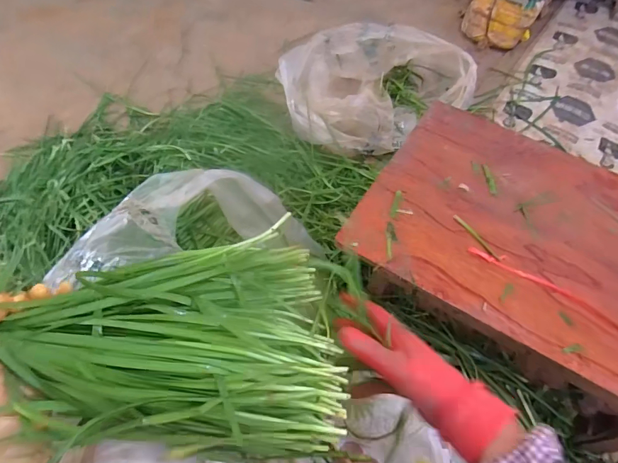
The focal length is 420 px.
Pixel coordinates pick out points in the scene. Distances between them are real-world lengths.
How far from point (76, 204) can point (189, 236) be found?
14.27 inches

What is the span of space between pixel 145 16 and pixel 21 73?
0.54 m

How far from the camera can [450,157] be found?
0.74m

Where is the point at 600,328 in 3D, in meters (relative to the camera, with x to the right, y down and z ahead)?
(0.412, 0.137, 0.595)

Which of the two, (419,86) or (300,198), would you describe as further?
(419,86)

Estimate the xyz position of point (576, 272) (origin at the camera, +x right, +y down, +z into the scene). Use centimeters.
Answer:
(40.6, 6.3, 63.9)

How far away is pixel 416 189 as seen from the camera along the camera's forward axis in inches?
27.72

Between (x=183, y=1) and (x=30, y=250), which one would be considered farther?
(x=183, y=1)

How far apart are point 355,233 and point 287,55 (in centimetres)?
84.6

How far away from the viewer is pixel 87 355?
0.33 m

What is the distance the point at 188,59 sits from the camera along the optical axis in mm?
1493

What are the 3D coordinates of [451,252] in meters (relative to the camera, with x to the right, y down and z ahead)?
(0.216, 0.032, 0.641)

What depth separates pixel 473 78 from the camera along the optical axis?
1.28 meters

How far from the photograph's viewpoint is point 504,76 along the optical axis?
1471 mm

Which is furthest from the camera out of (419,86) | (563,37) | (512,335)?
(563,37)

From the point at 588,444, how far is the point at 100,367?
0.83 m

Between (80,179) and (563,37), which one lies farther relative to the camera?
(563,37)

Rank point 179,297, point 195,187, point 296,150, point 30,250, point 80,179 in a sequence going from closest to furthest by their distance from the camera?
point 179,297 < point 195,187 < point 30,250 < point 80,179 < point 296,150

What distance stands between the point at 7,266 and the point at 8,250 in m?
0.04

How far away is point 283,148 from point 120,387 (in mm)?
920

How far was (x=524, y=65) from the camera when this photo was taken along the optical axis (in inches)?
58.52

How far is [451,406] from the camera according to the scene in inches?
13.91

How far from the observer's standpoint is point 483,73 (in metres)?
1.56
